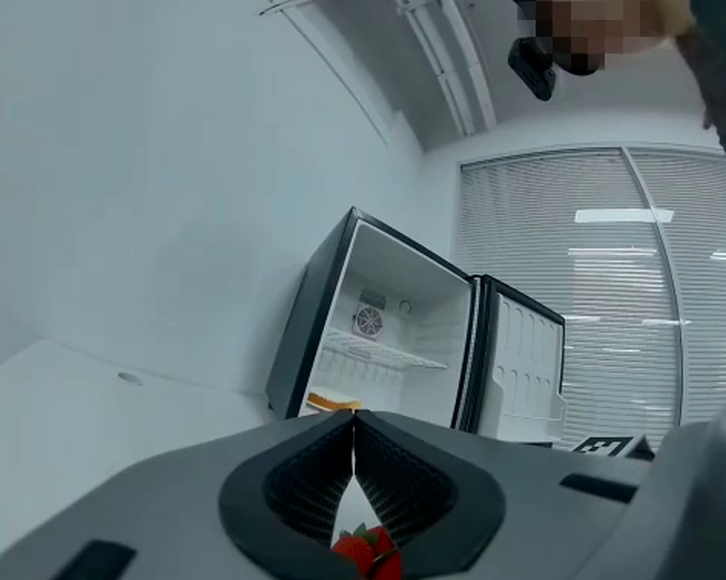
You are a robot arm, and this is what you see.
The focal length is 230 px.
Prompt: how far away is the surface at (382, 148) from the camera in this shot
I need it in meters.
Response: 1.199 m

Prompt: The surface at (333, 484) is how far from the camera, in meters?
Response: 0.084 m

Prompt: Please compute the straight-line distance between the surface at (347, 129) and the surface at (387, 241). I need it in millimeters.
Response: 791 mm

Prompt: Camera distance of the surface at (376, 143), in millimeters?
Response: 1152 mm

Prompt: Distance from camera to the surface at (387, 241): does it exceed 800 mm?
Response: no

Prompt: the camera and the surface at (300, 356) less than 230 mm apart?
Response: no

